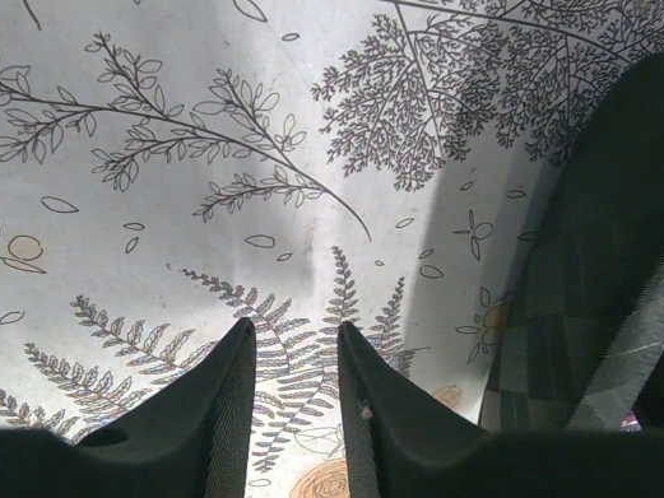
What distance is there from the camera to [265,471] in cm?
20.5

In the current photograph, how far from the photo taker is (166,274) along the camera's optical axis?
0.14m

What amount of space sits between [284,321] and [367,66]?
7.8 cm

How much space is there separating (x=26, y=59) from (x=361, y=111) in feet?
0.25

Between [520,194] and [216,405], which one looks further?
[520,194]

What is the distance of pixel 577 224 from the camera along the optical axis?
14.6 cm

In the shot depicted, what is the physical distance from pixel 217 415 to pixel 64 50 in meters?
0.08

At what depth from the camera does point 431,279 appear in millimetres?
181

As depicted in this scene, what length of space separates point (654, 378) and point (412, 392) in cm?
9.7

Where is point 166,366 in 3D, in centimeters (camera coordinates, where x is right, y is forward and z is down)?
(-5.0, 16.1, 3.5)

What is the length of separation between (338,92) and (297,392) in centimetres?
10.3

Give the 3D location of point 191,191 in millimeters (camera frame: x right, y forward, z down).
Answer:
(-35, 135, -14)

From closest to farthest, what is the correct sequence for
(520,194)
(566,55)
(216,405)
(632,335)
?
(216,405)
(632,335)
(566,55)
(520,194)

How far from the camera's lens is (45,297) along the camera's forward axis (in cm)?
13.6

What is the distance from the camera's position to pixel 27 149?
0.12 metres

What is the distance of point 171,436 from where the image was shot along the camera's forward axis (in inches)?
2.86

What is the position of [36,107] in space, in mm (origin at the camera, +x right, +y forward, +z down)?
(-63, 113, -30)

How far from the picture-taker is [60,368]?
149 mm

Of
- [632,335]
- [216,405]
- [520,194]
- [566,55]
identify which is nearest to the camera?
[216,405]

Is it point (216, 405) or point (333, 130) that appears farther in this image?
point (333, 130)

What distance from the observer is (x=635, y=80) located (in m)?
0.14

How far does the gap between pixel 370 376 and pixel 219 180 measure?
0.210 feet
